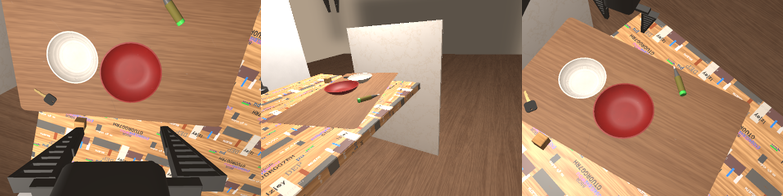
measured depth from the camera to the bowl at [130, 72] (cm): 42.6
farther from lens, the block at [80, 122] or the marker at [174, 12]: block
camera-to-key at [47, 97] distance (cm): 46.1
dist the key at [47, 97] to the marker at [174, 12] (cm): 36.7
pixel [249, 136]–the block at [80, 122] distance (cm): 46.4
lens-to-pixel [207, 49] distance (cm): 40.3
